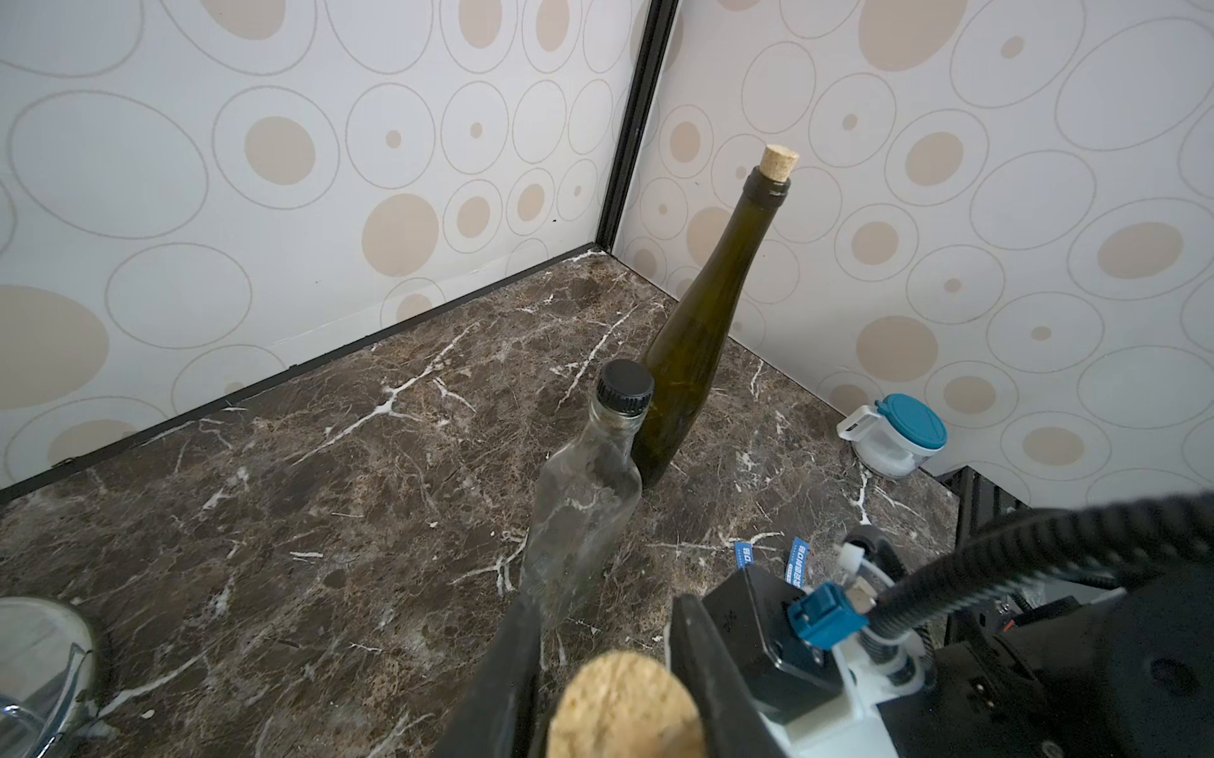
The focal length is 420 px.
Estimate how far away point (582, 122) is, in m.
0.673
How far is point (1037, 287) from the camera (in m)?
0.524
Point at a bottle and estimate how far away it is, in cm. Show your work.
Position in the image: (588, 487)
Endpoints: (540, 469), (631, 515)
Size in the image = sqrt((631 - 540)^2 + (515 - 469)^2) = 102 px
True size: about 6.4 cm
Distance from the camera = focal length * true size / size in the image = 420 * 6.4 / 102 = 26.4 cm
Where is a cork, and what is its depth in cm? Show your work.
Position in the image: (626, 712)
Endpoints: (558, 704), (694, 704)
Size in the image = 694 - 558 = 136 px
True size: about 2.0 cm
Distance from the camera = focal length * true size / size in the image = 420 * 2.0 / 136 = 6.2 cm
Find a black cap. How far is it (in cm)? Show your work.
Position in the image: (626, 383)
Endpoints: (598, 377), (652, 395)
Size in the image = sqrt((652 - 598)^2 + (395 - 377)^2) = 57 px
True size: about 2.8 cm
Distance from the camera = focal length * true size / size in the image = 420 * 2.8 / 57 = 20.6 cm
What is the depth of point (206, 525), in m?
0.365
